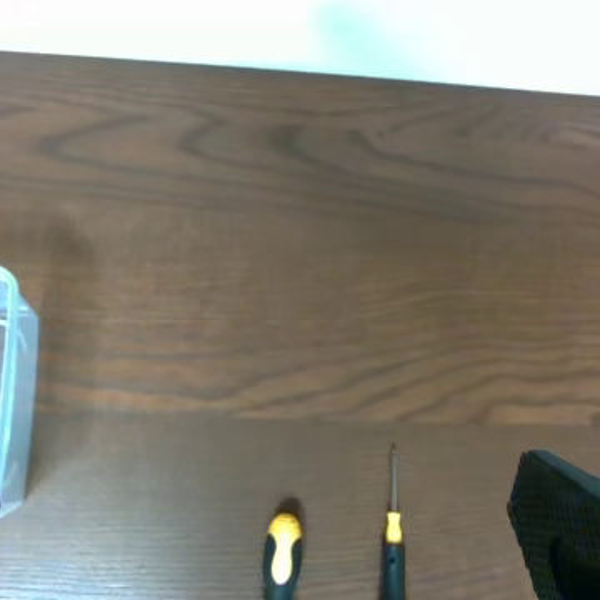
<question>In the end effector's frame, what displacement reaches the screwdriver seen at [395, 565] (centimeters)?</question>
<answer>Right by 11.6 cm; down by 30.1 cm; forward by 23.0 cm.</answer>
